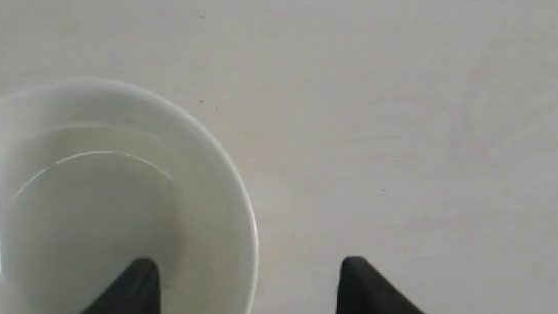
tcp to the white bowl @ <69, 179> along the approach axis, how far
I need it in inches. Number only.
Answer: 4.2
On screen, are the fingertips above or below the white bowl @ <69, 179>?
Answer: below
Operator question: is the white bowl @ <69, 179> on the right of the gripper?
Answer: nope
